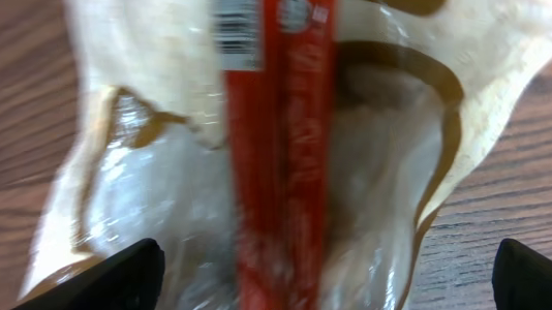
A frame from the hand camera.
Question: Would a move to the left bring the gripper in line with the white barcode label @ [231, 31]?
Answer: yes

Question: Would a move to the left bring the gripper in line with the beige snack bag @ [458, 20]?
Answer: no

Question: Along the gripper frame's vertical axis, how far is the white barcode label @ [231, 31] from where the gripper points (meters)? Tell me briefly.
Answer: It's 0.059 meters up.

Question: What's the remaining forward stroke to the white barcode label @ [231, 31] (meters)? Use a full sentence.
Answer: Only counting the approach direction, the white barcode label @ [231, 31] is forward of the fingertip plane by 0.019 meters.

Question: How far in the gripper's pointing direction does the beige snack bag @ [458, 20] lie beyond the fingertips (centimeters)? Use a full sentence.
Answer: Depth-wise, along the approach, the beige snack bag @ [458, 20] lies in front of the fingers by 3.5 centimeters.

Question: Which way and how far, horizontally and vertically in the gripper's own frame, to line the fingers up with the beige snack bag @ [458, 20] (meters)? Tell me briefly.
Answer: The gripper should go 0.042 meters right and 0.060 meters up.

